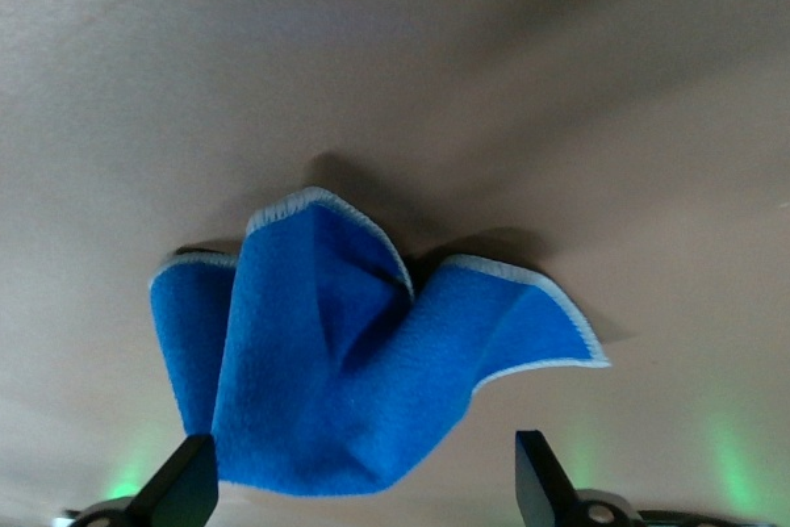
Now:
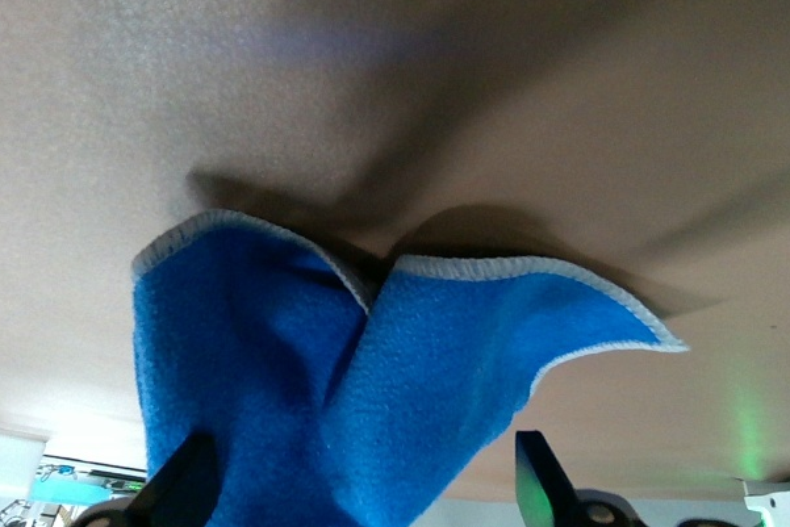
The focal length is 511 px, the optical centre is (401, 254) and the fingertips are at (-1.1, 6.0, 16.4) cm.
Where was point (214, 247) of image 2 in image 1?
[311, 218]
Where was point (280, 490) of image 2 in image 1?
[308, 433]
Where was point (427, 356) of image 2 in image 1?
[466, 329]
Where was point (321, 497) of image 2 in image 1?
[336, 444]
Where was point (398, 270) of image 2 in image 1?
[453, 264]
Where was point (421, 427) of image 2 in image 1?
[445, 386]
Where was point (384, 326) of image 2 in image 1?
[438, 302]
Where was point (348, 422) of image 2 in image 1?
[389, 376]
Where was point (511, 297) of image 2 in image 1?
[518, 302]
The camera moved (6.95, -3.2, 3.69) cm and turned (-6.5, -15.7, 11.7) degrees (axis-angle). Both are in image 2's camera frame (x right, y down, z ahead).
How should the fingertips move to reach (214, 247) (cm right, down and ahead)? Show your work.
Match in image 1: (311, 218)
Lens distortion: small
Corrected for the turn = (311, 218) rotated by (6.5, 15.7, -11.7) degrees = (440, 165)
Shift in x = 440 − 214 = 226 px
Pixels from centre = 440 − 401 = 39 px
Depth = (focal length × move right − pixels from centre × move ahead) ÷ shift = (511 × 6.95 − 39 × 3.69) ÷ 226 = (3551.45 − 143.91) ÷ 226 = 3407.54 ÷ 226 = 15.1 cm
Right of the camera = (x − centre x) × depth ÷ focal length = (214 − 401) × 15.1 ÷ 511 = -5.5 cm
Down from the camera = (y − centre y) × depth ÷ focal length = (247 − 254) × 15.1 ÷ 511 = -0.2 cm
Offset = (right, down, depth) − fingertips = (-5.5, -0.2, 15.1) − (-1.1, 6.0, 16.4) = (-4.4, -6.2, -1.3) cm
Would closing now pinch that exact spot? no
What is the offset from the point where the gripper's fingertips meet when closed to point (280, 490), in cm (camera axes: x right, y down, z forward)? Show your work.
Match in image 1: (308, 433)
Lens distortion: small
Corrected for the turn = (308, 433) rotated by (6.5, 15.7, -11.7) degrees = (480, 370)
Shift in x = 480 − 280 = 200 px
Pixels from centre = 480 − 401 = 79 px
Depth = (focal length × move right − pixels from centre × move ahead) ÷ shift = (511 × 6.95 − 79 × 3.69) ÷ 200 = (3551.45 − 291.51) ÷ 200 = 3259.94 ÷ 200 = 16.3 cm
Right of the camera = (x − centre x) × depth ÷ focal length = (280 − 401) × 16.3 ÷ 511 = -3.9 cm
Down from the camera = (y − centre y) × depth ÷ focal length = (490 − 254) × 16.3 ÷ 511 = 7.5 cm
Offset = (right, down, depth) − fingertips = (-3.9, 7.5, 16.3) − (-1.1, 6.0, 16.4) = (-2.8, 1.5, -0.1) cm
Would closing now pinch that exact spot? maybe
